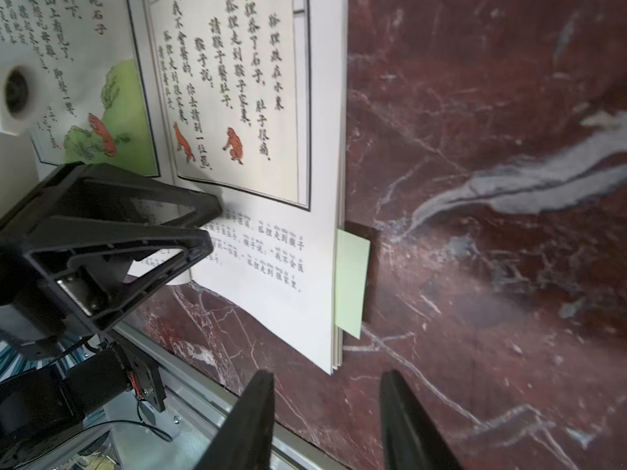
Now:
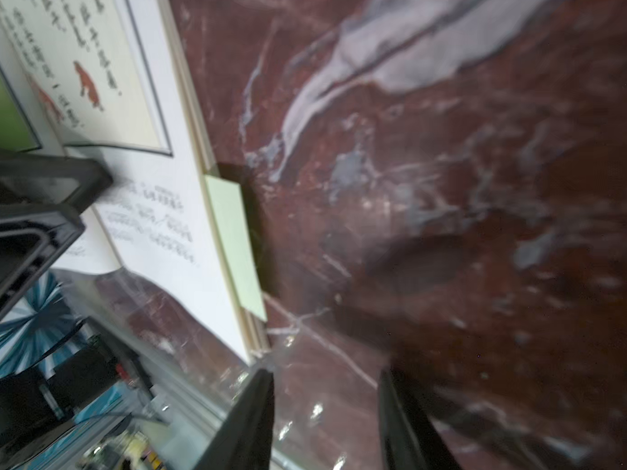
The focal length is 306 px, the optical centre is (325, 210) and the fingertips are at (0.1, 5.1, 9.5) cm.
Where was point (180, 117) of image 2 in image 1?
[332, 188]
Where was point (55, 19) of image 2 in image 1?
[226, 99]
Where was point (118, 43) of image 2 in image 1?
[285, 130]
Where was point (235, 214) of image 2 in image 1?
[359, 259]
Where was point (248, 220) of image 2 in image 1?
[368, 265]
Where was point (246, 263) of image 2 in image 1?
[356, 294]
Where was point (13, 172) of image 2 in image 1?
[155, 197]
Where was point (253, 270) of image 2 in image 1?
[361, 300]
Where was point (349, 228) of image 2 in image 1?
[448, 280]
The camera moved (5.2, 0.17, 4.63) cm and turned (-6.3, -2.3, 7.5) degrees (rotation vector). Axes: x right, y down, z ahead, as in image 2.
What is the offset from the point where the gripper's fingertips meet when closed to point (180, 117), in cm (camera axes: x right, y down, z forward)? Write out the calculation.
In image 1: (332, 188)
Lens distortion: small
Corrected for the turn = (332, 188) rotated by (6.3, 2.3, -7.5) degrees = (339, 152)
Shift in x = 339 - 180 = 159 px
Pixels from centre = 339 - 325 = 14 px
Depth = (focal length * move right - pixels from centre * move ahead) / shift = (306 * 5.2 - 14 * 4.63) / 159 = (1591.2 - 64.82) / 159 = 1526.38 / 159 = 9.6 cm
Right of the camera ≈ -4.6 cm
Down from the camera ≈ -2.7 cm
Offset = (right, down, depth) - fingertips = (-4.6, -2.7, 9.6) - (0.1, 5.1, 9.5) = (-4.7, -7.8, 0.1) cm
Between the fingers? no
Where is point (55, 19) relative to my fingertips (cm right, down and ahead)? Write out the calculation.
In image 1: (226, 99)
Lens distortion: small
Corrected for the turn = (226, 99) rotated by (6.3, 2.3, -7.5) degrees = (219, 75)
Shift in x = 219 - 55 = 164 px
Pixels from centre = 219 - 325 = -106 px
Depth = (focal length * move right - pixels from centre * move ahead) / shift = (306 * 5.2 - (-106) * 4.63) / 164 = (1591.2 - (-490.78)) / 164 = 2081.98 / 164 = 12.7 cm
Right of the camera ≈ -11.3 cm
Down from the camera ≈ -7.4 cm
Offset = (right, down, depth) - fingertips = (-11.3, -7.4, 12.7) - (0.1, 5.1, 9.5) = (-11.4, -12.5, 3.2) cm
Between the fingers? no
